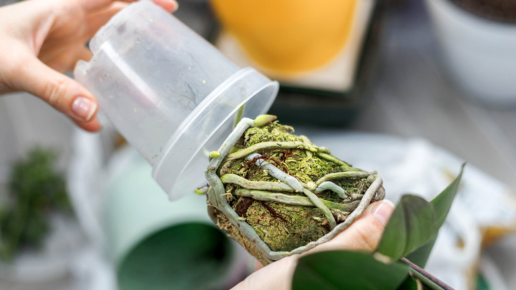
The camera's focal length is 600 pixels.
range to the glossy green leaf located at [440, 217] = 0.360m.
